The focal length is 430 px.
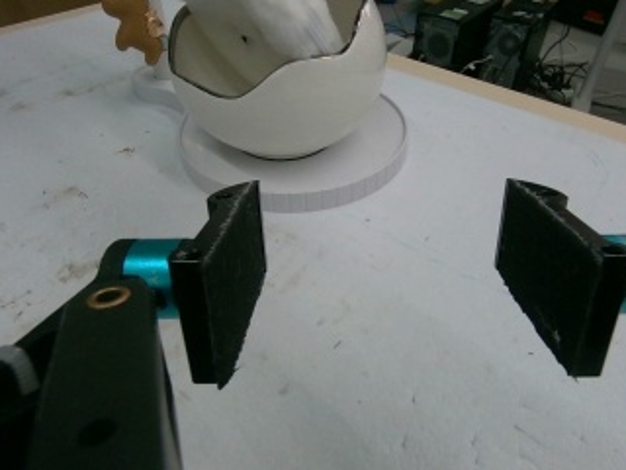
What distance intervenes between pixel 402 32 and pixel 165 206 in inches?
91.15

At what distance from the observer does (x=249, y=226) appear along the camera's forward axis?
0.104 metres

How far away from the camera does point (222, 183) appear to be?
0.271m

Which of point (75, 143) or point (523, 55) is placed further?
point (523, 55)

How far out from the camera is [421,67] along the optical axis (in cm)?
42.6

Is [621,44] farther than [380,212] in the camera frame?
Yes

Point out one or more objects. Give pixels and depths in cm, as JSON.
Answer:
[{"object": "glossy white egg-shaped bowl", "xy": [276, 93], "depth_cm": 22.2}]

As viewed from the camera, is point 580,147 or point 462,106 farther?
point 462,106

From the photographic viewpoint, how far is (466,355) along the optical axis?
19.2 cm

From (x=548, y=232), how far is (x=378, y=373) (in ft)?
0.404

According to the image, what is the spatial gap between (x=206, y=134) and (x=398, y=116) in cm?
14.3

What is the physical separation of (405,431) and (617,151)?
10.85 inches

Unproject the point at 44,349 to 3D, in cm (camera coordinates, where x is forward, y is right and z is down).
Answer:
(7.1, -4.2, 1.8)

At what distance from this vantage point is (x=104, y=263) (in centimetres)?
8.7

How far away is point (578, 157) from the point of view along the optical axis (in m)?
0.300

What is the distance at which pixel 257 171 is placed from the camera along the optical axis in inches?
10.94

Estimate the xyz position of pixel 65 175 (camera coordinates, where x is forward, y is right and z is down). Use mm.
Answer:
(302, -167, -41)

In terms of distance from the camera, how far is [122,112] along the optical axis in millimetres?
363
